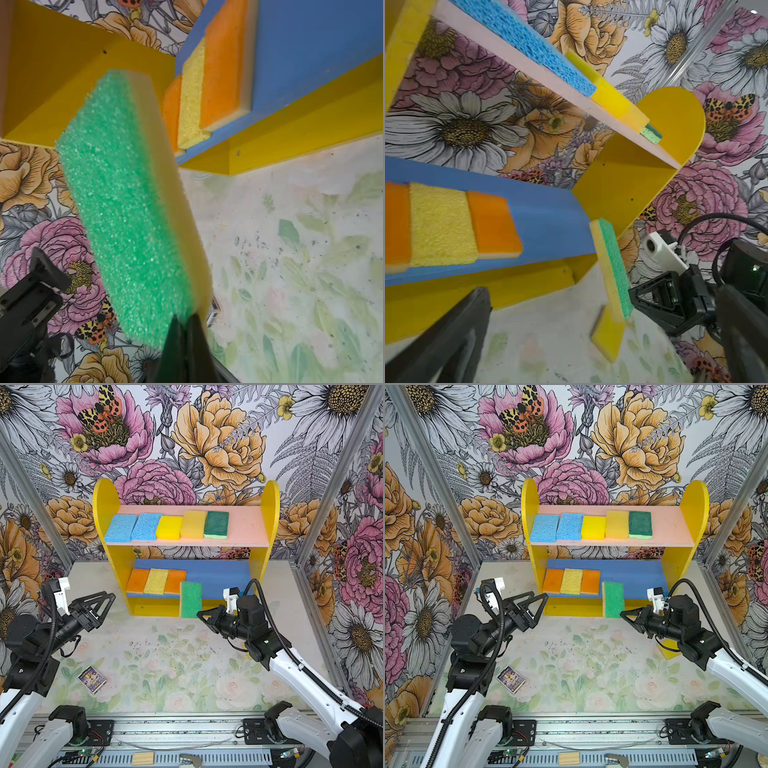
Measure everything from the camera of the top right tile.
How far must you still advance to be level with the green sponge at (614, 266) (centimetres)? Answer: 15.7 centimetres
Looking at this frame, should the TCP go left to align with the green sponge at (614, 266)? Answer: No
